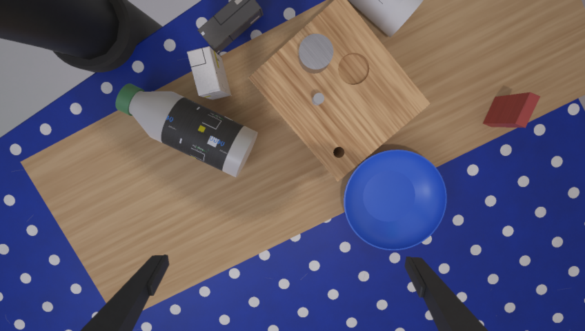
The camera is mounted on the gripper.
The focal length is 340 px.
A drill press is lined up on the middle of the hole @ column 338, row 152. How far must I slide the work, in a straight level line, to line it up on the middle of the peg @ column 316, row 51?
9.1cm.
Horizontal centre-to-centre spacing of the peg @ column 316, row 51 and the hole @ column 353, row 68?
3.8cm.
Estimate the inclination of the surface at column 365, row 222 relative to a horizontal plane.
30°.
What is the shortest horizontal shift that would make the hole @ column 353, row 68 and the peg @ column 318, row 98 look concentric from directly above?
4.4cm.
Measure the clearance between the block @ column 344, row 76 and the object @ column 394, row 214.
0.7cm.
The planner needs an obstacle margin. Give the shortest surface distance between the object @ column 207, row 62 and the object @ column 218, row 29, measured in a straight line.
0.5cm.
